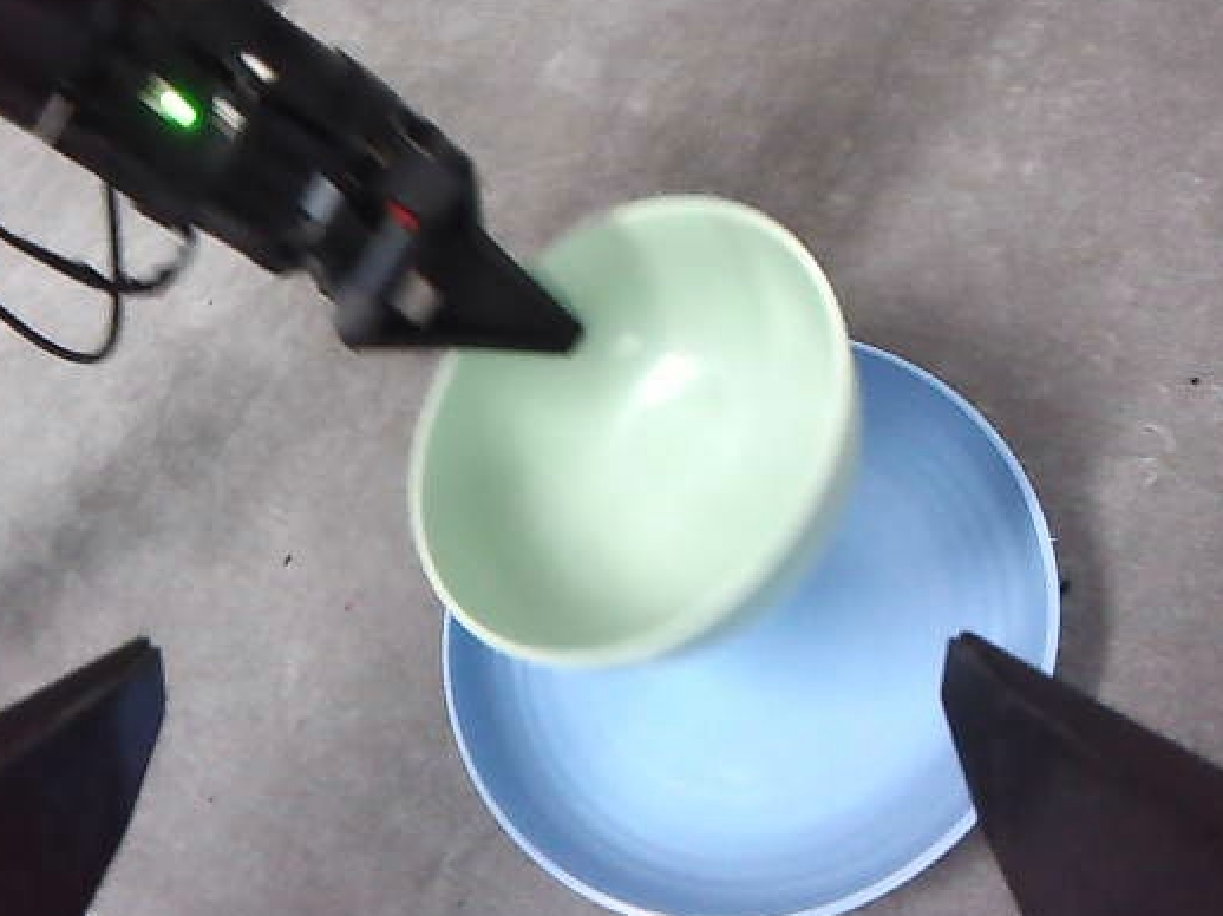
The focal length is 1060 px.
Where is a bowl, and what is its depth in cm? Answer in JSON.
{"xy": [641, 430], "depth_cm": 34.6}
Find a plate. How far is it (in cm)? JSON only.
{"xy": [818, 775], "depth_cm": 32.0}
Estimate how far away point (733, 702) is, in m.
0.340
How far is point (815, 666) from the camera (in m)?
0.335
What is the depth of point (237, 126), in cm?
29.1
